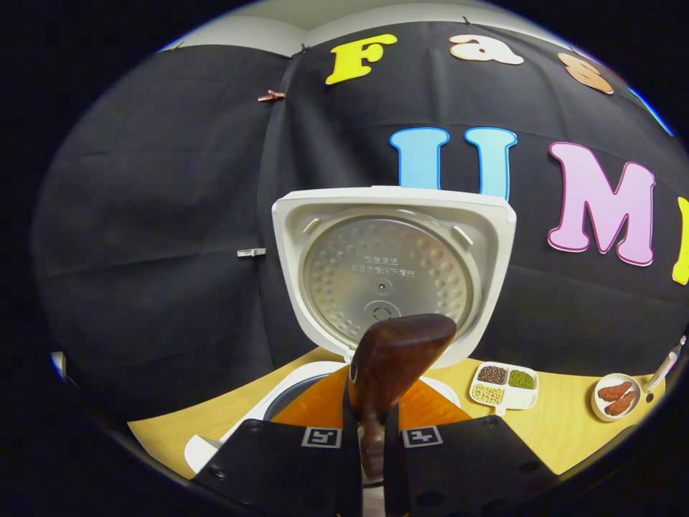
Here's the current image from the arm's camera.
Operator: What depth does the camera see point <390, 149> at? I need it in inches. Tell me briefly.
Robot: Point <390, 149> has a depth from the camera of 22.6 in.
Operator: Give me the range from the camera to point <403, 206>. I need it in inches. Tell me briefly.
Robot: Point <403, 206> appears at a camera distance of 7.4 in.
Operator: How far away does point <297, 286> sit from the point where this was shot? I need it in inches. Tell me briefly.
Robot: Looking through the camera, point <297, 286> is about 10.7 in away.
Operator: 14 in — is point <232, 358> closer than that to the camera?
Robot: No.
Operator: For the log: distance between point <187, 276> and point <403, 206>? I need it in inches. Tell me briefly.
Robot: Measured in 3D, the distance from point <187, 276> to point <403, 206> is 28.5 in.
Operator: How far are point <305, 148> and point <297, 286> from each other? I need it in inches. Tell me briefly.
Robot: Point <305, 148> and point <297, 286> are 25.6 in apart.
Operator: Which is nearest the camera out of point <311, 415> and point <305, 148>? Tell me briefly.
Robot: Of point <311, 415> and point <305, 148>, the one in front from the camera's view is point <311, 415>.
